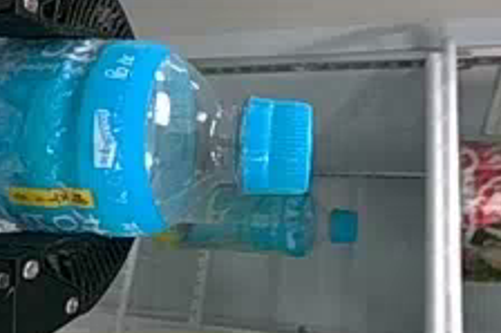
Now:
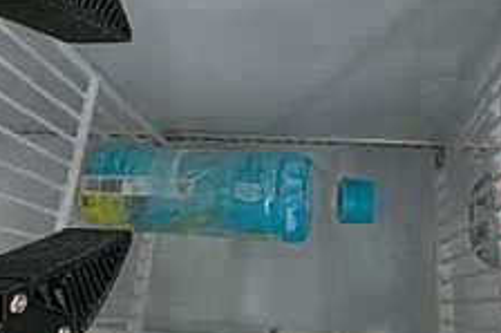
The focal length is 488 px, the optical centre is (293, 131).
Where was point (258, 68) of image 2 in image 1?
hidden
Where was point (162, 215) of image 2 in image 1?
[203, 236]
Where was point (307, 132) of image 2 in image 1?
[323, 168]
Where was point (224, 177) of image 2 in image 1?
[244, 210]
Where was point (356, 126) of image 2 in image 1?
[359, 163]
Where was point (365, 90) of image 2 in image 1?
[354, 139]
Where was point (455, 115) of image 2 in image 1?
hidden
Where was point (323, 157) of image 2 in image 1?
[340, 186]
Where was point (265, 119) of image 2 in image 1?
hidden
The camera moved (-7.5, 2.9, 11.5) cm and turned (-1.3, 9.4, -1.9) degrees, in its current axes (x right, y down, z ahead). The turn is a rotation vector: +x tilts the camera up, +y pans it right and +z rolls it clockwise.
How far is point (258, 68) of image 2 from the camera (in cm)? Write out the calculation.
Same point in image 1: hidden, so can't triangulate
Depth by eye ≈ 34.7 cm
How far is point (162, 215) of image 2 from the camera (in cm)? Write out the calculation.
Same point in image 1: (203, 236)
Lens distortion: small
Corrected for the turn = (203, 236) rotated by (1.3, -9.4, 1.9) degrees = (114, 224)
Shift in x = 114 - 162 = -48 px
Pixels from centre = 114 - 293 = -179 px
Depth = (focal length × move right - pixels from centre × move ahead) / shift = (488 × (-7.5) - (-179) × 11.5) / (-48) = (-3660 - (-2058.5)) / (-48) = -1601.5 / (-48) = 33.4 cm
